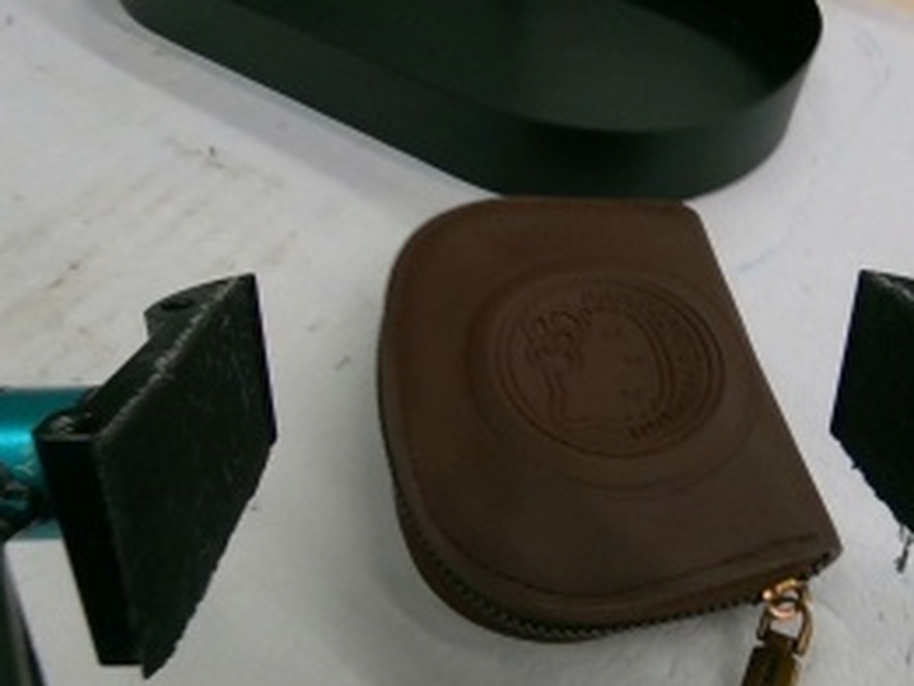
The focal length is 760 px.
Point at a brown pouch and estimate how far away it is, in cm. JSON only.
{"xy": [611, 505], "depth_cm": 14.3}
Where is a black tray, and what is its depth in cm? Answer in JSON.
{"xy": [579, 68], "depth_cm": 28.3}
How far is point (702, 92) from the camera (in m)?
0.28
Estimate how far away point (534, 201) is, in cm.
19.3
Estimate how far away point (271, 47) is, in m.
0.25
